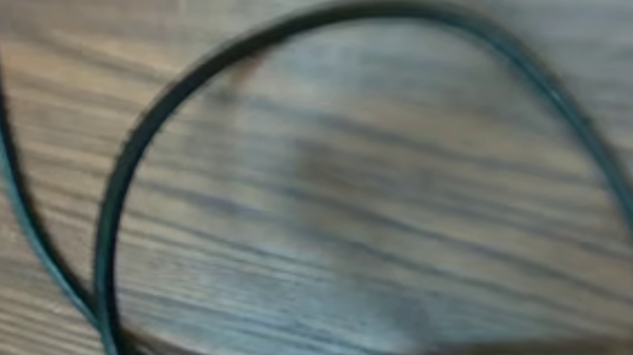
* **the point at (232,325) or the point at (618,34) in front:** The point at (618,34)
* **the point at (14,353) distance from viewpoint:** 228 mm
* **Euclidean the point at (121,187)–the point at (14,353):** 72 mm
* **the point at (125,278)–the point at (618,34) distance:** 148 mm
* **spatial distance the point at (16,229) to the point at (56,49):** 57 mm
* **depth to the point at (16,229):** 216 mm
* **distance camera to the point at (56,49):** 200 mm
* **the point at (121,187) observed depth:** 206 mm
